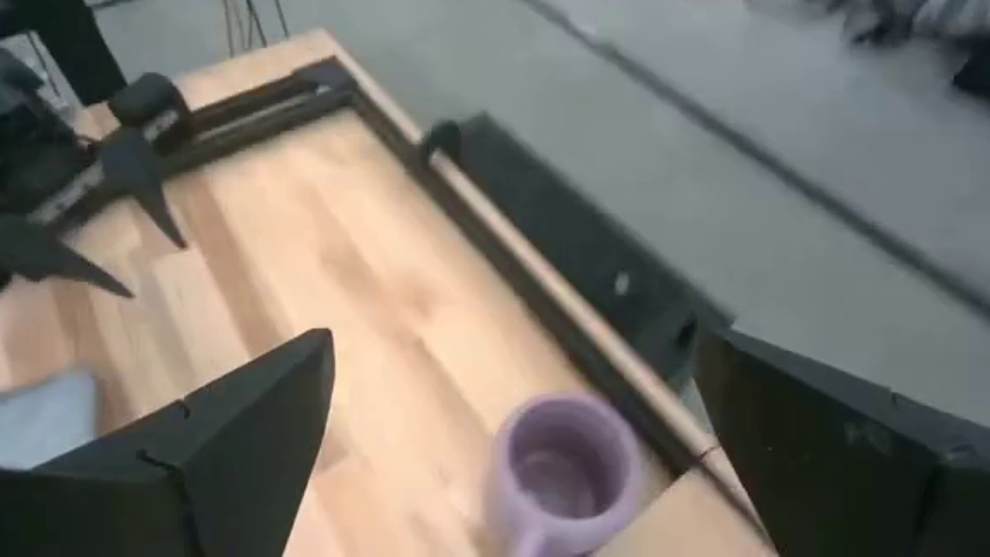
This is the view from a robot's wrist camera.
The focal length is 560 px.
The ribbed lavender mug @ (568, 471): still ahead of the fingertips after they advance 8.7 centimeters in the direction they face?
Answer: Yep.
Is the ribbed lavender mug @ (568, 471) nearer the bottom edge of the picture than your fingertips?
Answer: Yep.
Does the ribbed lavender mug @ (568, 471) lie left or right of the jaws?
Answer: Right.
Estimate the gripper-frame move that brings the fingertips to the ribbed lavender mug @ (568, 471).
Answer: 6.5 centimeters to the right, 22.8 centimeters down and 21.7 centimeters forward.
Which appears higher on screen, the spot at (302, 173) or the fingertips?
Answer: The spot at (302, 173).
